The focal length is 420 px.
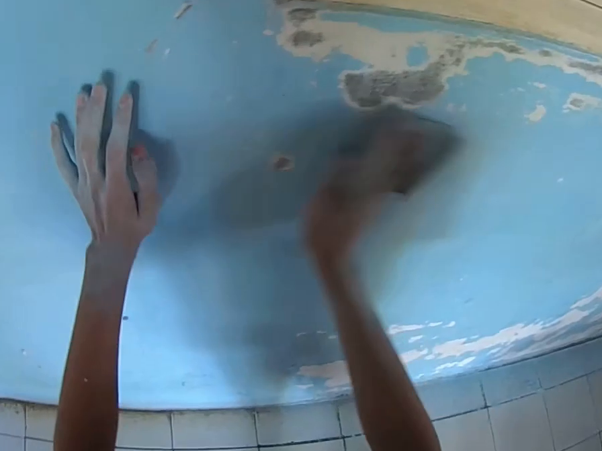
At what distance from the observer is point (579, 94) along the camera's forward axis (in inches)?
13.78

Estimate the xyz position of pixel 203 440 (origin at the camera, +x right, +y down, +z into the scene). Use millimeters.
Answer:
(-339, 757, 1286)

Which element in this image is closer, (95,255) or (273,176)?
(95,255)

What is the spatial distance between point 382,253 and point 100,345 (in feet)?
1.188

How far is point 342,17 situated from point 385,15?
3.3 cm

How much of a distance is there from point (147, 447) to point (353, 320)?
125.0 centimetres

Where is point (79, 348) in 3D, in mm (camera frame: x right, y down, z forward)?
(-208, 117, 336)

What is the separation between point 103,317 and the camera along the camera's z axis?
1.150 feet

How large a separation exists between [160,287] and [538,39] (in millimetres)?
552

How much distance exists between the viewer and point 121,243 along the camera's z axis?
0.351 m

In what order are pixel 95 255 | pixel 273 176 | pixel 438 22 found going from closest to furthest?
pixel 438 22
pixel 95 255
pixel 273 176

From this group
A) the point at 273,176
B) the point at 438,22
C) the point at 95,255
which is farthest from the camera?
the point at 273,176

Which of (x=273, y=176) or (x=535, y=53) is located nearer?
(x=535, y=53)

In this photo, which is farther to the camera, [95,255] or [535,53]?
[95,255]

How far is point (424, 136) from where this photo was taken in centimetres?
37.4

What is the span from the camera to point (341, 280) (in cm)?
40.2

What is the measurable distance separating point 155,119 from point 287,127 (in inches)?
4.50

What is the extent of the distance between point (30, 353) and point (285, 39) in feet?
4.601

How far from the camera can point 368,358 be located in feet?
1.260

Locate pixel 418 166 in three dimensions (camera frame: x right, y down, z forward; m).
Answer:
(0.118, -0.059, 0.401)

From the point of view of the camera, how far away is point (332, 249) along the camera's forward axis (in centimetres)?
40.3

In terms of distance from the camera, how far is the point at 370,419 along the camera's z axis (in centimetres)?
37.8

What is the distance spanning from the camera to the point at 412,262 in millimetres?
583
